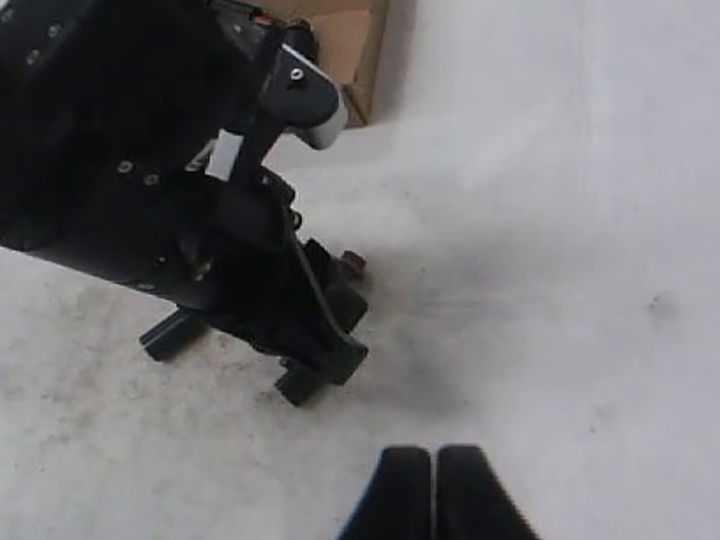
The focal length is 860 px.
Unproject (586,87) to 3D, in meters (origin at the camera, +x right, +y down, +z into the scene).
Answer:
(0.137, -0.111, 0.514)

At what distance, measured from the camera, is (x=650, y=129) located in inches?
19.08

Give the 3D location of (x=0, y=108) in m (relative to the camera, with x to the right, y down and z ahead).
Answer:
(-0.109, -0.049, 0.276)

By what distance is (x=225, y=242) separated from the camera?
340mm

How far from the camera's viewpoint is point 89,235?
309 mm

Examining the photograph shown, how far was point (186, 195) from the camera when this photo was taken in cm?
32.3

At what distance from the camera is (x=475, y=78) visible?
54.5cm

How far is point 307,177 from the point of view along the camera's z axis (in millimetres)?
551

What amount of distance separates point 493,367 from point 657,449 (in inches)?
3.61

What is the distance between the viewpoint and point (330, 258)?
0.418 meters

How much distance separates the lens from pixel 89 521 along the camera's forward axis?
1.589ft

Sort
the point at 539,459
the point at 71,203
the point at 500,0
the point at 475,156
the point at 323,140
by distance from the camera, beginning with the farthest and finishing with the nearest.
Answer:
the point at 500,0, the point at 475,156, the point at 539,459, the point at 323,140, the point at 71,203

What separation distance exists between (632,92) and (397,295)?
18.4 centimetres

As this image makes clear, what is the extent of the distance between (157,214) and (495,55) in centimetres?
30.4

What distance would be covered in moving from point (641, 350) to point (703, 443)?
5.5 cm

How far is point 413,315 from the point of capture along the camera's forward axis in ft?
1.571

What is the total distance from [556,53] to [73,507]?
0.387 m

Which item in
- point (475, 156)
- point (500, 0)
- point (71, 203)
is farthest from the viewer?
point (500, 0)

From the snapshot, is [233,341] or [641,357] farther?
[233,341]

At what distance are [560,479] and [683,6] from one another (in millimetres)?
302

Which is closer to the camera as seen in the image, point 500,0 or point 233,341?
point 233,341

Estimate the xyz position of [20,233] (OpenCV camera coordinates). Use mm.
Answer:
(-113, -12, 302)
